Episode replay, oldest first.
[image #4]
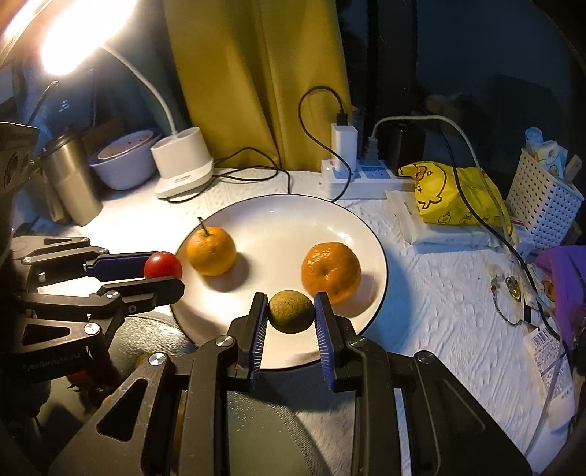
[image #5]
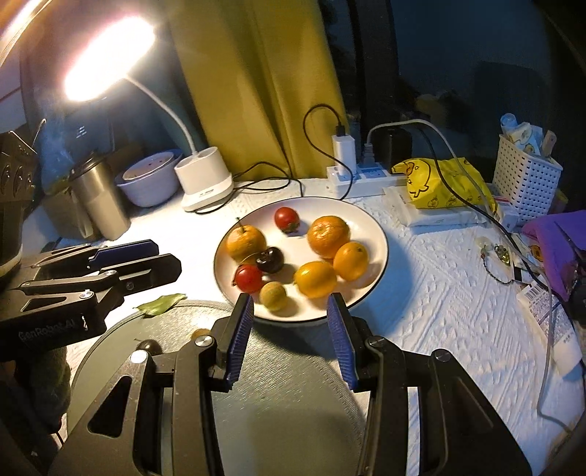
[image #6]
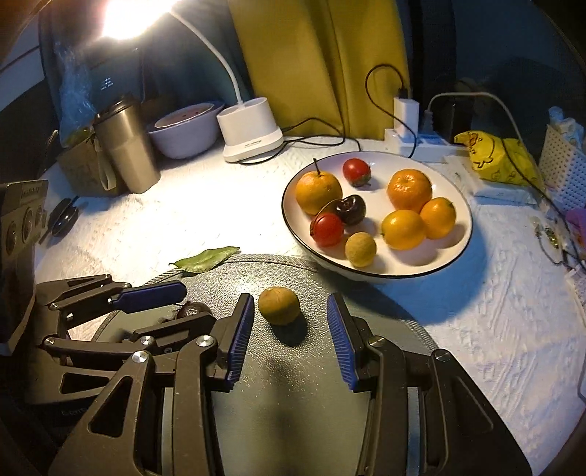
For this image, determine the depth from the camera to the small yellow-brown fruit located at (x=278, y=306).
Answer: The small yellow-brown fruit located at (x=278, y=306) is at a depth of 5.2 in.
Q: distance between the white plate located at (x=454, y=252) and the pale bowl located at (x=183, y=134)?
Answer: From the white plate located at (x=454, y=252) to the pale bowl located at (x=183, y=134) it is 15.6 in.
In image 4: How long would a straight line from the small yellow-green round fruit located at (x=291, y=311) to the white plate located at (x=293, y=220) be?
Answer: The Euclidean distance from the small yellow-green round fruit located at (x=291, y=311) to the white plate located at (x=293, y=220) measures 5.4 in.
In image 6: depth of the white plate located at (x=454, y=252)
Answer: The distance between the lens and the white plate located at (x=454, y=252) is 5.3 in.
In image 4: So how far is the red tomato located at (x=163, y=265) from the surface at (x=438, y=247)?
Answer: The actual distance between the red tomato located at (x=163, y=265) and the surface at (x=438, y=247) is close to 9.9 in.
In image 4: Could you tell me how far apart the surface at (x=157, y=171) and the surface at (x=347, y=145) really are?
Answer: The surface at (x=347, y=145) lies at a distance from the surface at (x=157, y=171) of about 14.1 in.
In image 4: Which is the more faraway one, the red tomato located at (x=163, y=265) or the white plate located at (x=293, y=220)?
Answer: Comparing the white plate located at (x=293, y=220) and the red tomato located at (x=163, y=265), the more distant object is the white plate.
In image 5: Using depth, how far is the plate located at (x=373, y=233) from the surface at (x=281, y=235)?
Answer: The vector from the plate located at (x=373, y=233) to the surface at (x=281, y=235) has a length of 4.3 in.
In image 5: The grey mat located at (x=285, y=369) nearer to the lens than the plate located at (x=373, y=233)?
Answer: Yes
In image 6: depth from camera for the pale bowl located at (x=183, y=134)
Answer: The depth of the pale bowl located at (x=183, y=134) is 12.5 in.
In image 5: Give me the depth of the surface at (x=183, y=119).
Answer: The surface at (x=183, y=119) has a depth from the camera of 13.2 in.
